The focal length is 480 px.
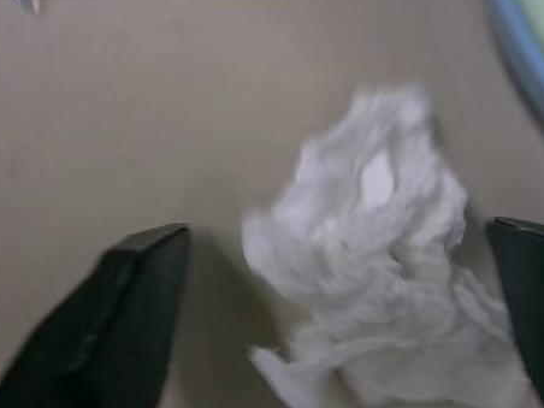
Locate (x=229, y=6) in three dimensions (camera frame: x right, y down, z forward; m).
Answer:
(-0.011, -0.050, 0.119)

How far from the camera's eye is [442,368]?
0.094 meters

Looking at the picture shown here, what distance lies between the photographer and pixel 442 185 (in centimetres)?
9.9

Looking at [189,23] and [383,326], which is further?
[189,23]

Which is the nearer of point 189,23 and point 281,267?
point 281,267

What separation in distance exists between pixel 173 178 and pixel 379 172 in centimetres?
4.6

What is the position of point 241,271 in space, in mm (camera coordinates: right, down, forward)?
(-7, 15, 107)

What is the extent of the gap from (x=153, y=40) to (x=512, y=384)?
11.3cm

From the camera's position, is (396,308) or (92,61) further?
(92,61)

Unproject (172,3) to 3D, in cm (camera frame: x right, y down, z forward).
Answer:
(-2.5, -5.1, 11.9)

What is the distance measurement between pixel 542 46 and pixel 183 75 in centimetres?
8.2

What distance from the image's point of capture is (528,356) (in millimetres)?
82

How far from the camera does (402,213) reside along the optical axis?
93mm

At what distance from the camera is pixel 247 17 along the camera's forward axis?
11.9 centimetres

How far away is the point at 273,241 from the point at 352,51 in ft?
0.174

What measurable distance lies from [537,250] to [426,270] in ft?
0.065

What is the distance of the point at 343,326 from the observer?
0.299 ft

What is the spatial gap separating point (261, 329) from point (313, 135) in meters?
0.046

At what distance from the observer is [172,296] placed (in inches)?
3.50

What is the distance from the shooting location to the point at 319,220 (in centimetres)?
9.4

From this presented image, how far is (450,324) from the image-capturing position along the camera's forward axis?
0.091 meters
